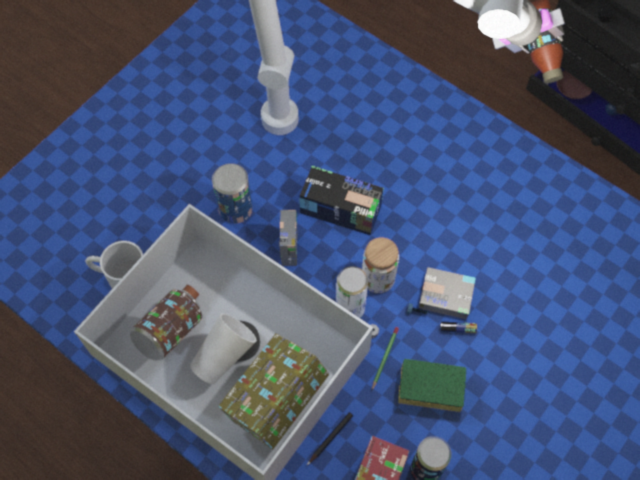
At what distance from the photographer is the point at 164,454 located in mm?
2185

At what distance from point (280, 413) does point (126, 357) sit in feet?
1.074

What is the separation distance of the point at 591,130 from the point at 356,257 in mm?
1213

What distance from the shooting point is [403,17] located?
2.799 m

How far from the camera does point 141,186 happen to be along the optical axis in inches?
67.52

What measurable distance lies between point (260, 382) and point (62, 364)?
1.037m

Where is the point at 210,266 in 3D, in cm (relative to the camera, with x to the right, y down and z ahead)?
(-20.6, 5.0, 163.5)

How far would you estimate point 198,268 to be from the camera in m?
1.633

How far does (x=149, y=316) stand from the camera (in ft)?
4.785

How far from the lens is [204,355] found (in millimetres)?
1485

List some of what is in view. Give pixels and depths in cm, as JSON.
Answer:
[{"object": "pencil", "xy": [331, 437], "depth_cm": 148.5}]

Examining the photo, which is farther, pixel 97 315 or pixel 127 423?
pixel 127 423

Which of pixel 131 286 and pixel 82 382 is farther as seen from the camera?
pixel 82 382

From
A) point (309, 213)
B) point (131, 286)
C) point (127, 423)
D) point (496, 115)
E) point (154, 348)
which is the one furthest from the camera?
point (127, 423)

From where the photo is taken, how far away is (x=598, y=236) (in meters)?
1.664

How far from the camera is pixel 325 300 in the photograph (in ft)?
4.883

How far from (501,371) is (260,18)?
746 mm

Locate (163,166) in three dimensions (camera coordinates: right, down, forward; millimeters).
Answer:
(-312, -147, 1735)
